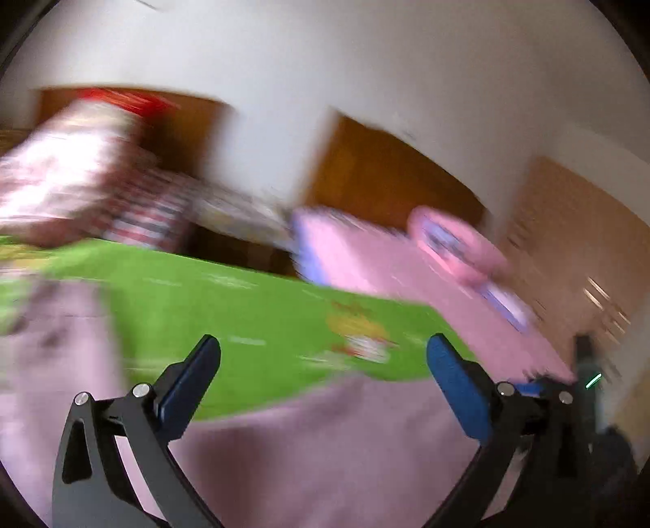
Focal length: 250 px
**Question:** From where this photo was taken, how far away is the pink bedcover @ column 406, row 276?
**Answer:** 96.8 cm

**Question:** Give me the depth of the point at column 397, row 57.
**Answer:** 111.0 cm

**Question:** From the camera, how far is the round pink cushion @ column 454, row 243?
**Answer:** 139.9 cm

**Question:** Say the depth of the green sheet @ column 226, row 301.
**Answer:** 33.9 cm

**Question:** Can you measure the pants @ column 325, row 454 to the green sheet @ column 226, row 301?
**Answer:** 24.1 cm

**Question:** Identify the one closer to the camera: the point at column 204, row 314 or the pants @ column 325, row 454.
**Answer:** the pants @ column 325, row 454

